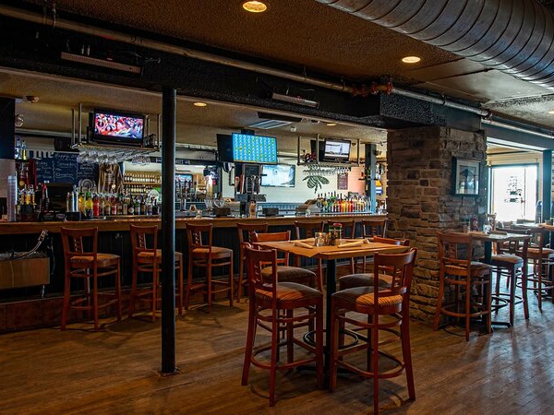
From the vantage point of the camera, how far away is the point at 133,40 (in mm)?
3390

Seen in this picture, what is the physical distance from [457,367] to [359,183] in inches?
569

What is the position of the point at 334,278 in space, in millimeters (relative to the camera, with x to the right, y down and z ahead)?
(475, 585, 3572)

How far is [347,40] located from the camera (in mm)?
3570

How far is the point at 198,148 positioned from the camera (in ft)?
40.9

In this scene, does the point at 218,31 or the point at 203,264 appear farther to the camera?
the point at 203,264

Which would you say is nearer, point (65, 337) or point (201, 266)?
point (65, 337)

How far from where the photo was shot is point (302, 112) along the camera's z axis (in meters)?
5.14

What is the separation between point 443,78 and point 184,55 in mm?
2722

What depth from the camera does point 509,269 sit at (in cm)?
528

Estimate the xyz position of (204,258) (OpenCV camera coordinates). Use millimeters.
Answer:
(-920, 657, 5713)

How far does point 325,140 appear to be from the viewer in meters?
9.23

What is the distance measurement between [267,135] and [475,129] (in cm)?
521

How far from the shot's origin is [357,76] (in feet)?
15.4

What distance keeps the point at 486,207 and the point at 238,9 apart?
4.50 meters

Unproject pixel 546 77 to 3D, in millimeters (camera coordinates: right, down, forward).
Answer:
(1997, -970, 3135)

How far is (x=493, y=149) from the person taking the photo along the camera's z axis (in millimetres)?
11934

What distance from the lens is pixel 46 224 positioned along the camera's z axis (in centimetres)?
517

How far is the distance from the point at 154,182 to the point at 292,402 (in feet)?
36.5

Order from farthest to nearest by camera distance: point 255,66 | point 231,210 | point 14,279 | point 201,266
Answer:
1. point 231,210
2. point 201,266
3. point 14,279
4. point 255,66

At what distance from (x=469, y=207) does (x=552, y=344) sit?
1949 mm

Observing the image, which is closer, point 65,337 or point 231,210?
point 65,337

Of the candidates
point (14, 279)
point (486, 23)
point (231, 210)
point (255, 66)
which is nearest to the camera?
point (486, 23)
